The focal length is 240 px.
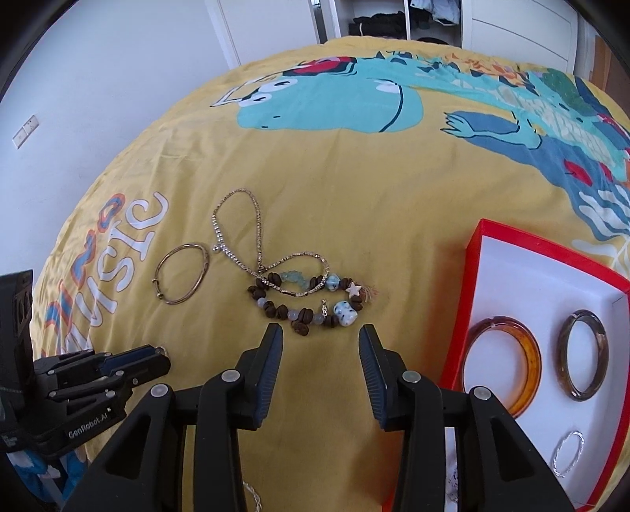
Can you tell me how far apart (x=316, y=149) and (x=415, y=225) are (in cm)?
14.3

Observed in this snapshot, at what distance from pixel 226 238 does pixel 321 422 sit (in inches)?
6.87

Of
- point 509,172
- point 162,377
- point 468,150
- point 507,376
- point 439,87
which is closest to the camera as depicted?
point 507,376

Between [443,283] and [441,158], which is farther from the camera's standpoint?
[441,158]

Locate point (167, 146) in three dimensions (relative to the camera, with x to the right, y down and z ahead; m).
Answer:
(-0.297, -0.236, 0.357)

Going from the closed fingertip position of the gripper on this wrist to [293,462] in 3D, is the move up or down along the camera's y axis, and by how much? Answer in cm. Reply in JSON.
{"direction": "down", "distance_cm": 8.5}

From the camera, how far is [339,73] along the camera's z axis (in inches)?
15.64

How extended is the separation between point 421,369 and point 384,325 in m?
0.038

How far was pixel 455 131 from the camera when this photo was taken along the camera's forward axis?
0.778ft

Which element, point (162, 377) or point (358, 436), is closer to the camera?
point (358, 436)

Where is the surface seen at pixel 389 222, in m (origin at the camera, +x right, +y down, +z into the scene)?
(0.055, -0.037, 0.185)

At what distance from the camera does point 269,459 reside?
118mm

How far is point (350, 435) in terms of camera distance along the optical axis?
12.0cm

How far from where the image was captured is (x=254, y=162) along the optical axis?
0.260 metres

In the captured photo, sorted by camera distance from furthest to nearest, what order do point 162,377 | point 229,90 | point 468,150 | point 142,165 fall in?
1. point 229,90
2. point 142,165
3. point 468,150
4. point 162,377

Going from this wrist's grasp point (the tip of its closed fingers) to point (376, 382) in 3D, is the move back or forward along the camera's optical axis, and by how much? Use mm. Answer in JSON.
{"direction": "back", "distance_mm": 48}

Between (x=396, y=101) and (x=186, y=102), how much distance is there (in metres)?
0.682

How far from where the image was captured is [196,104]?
49.2 cm

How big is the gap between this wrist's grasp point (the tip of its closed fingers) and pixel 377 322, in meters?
0.043

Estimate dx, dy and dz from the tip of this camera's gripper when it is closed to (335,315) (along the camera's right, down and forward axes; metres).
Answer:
(0.009, -0.006, 0.029)

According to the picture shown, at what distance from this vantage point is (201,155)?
0.303 meters

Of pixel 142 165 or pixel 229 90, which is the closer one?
pixel 142 165

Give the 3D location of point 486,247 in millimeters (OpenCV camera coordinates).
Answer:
(125, -16, 151)

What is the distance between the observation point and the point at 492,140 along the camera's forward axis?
0.727 feet

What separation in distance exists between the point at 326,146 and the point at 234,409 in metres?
0.260

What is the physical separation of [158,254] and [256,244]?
0.416 feet

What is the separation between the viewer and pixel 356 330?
0.502ft
